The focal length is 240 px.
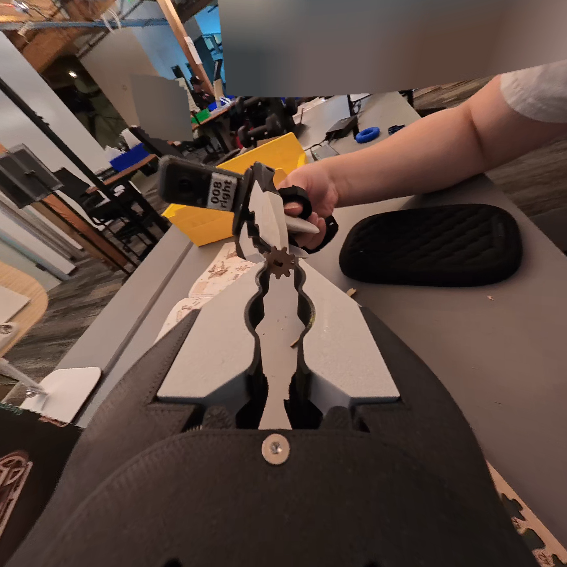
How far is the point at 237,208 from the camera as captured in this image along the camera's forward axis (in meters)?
0.266

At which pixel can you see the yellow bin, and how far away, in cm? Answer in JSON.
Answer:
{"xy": [214, 221], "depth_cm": 50.7}

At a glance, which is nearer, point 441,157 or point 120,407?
point 120,407

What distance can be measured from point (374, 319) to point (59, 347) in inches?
113.52

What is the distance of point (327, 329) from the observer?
85mm

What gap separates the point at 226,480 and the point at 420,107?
3.326 metres

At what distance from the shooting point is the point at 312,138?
0.915m

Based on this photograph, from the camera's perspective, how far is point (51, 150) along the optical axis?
3.894 m

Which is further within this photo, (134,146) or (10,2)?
(10,2)

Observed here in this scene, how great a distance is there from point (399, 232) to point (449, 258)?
0.074m

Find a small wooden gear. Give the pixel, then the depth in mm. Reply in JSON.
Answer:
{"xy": [280, 261], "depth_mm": 152}

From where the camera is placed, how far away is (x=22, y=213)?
3.371 meters

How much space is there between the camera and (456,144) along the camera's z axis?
0.300 metres

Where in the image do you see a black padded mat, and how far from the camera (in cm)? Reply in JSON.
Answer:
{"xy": [429, 245], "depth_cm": 27.1}

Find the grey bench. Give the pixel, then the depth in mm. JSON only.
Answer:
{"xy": [460, 337], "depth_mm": 212}

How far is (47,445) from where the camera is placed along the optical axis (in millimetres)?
261

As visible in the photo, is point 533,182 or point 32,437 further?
point 533,182

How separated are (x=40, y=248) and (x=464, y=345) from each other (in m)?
4.545

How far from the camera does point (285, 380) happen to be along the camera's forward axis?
0.250 meters

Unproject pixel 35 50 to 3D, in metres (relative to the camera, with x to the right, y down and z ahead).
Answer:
(-4.645, -4.352, 4.452)

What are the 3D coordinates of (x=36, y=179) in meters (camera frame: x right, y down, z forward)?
(-1.745, -0.735, 1.679)
